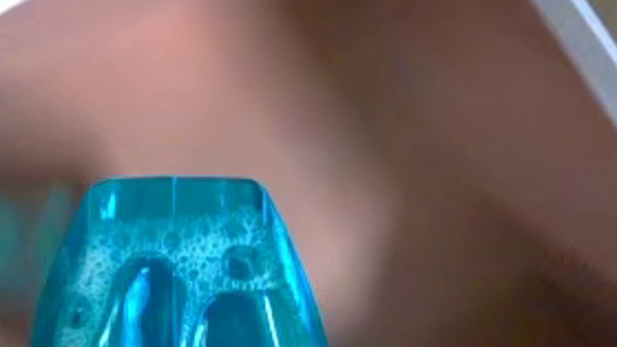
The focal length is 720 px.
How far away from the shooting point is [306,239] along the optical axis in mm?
252

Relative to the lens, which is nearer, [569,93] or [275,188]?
[569,93]

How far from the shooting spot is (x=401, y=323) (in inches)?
10.02

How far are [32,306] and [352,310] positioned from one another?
0.357ft

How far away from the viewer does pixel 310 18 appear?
10.25 inches

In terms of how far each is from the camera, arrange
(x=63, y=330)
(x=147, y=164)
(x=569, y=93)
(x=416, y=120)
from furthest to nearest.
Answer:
(x=416, y=120) > (x=147, y=164) > (x=569, y=93) > (x=63, y=330)

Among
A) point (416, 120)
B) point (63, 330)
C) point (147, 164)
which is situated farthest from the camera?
point (416, 120)

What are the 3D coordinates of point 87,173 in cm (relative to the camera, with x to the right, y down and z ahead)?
(-7.5, 0.0, 23.6)

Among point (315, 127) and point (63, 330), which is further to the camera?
point (315, 127)

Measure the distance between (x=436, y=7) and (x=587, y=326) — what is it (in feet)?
0.38

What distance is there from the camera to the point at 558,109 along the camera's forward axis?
0.20 metres

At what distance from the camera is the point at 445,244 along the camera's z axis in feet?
0.86

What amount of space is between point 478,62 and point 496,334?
0.10 meters

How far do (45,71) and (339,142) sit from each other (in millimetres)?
105

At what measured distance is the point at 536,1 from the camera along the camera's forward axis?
0.613ft

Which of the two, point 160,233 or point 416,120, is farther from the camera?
point 416,120

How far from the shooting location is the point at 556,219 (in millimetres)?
235

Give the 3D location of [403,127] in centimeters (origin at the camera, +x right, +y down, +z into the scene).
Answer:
(3.2, -1.6, 26.4)

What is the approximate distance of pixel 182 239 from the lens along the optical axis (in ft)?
0.30

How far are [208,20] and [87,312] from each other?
183 millimetres

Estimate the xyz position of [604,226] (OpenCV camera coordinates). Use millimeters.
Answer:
(81, 15, 216)

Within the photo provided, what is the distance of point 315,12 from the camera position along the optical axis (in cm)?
26.1

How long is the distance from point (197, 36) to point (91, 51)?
38 mm
